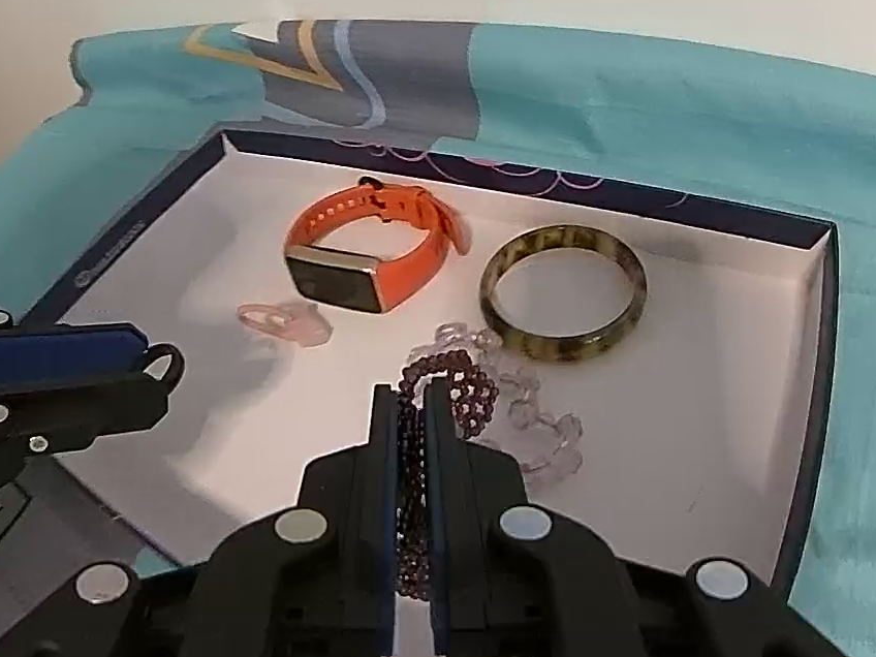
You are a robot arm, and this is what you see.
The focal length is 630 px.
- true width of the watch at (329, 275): 0.067 m
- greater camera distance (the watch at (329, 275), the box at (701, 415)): The watch
